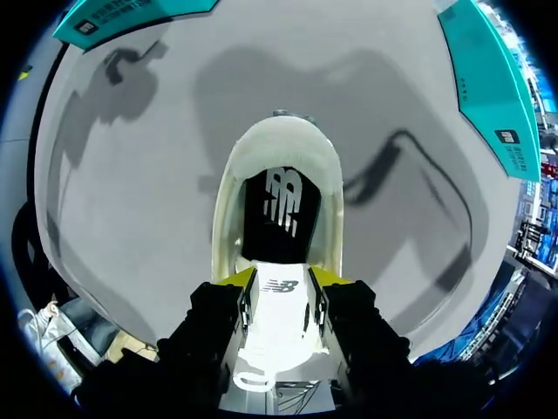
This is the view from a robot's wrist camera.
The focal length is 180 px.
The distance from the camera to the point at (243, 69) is 15.9 cm.
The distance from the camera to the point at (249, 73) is 16.0 cm.
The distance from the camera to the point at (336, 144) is 17.9 cm.
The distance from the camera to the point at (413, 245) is 20.6 cm.
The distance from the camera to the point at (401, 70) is 16.2 cm.
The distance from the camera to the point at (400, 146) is 18.1 cm.
